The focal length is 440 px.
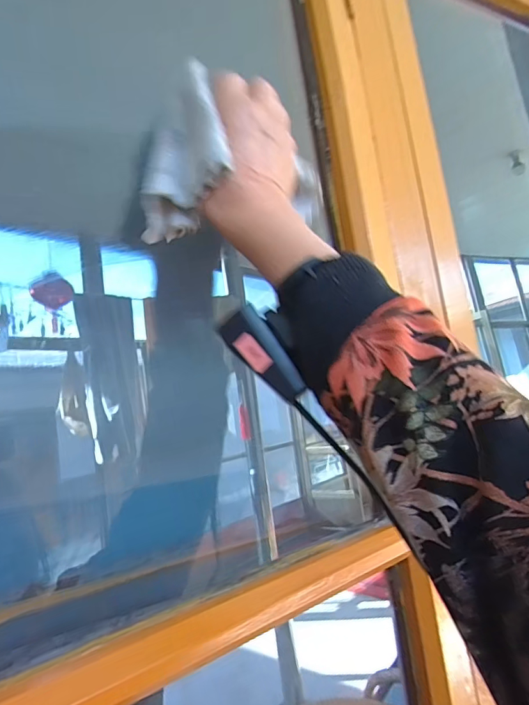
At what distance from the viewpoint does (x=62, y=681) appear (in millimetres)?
242

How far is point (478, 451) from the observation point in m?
0.187

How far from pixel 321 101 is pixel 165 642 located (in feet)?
1.687

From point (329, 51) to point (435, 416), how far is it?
44.5 centimetres

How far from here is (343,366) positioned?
0.228 m

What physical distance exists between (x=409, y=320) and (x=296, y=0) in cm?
47.8

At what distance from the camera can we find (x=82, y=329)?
1869 mm

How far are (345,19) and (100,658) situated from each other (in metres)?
0.625

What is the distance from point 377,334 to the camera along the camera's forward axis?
0.221 m

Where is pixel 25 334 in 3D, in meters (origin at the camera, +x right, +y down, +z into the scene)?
(-0.934, -0.071, 1.712)

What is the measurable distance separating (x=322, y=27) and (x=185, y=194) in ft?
1.058

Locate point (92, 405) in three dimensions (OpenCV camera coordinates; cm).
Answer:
(-69.3, 21.3, 177.2)

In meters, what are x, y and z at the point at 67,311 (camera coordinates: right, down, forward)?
(-0.833, -0.174, 1.855)

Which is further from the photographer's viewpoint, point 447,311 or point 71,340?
point 71,340

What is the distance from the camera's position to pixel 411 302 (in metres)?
0.234

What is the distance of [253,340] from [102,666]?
0.211 m

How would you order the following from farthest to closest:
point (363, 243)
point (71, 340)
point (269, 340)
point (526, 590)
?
point (71, 340), point (363, 243), point (269, 340), point (526, 590)

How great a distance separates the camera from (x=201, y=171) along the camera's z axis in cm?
29.2

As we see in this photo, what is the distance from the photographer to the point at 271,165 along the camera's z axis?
0.309 meters

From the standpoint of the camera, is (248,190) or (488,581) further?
(248,190)

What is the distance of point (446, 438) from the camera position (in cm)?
19.1

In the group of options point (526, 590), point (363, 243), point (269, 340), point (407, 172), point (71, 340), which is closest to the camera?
point (526, 590)
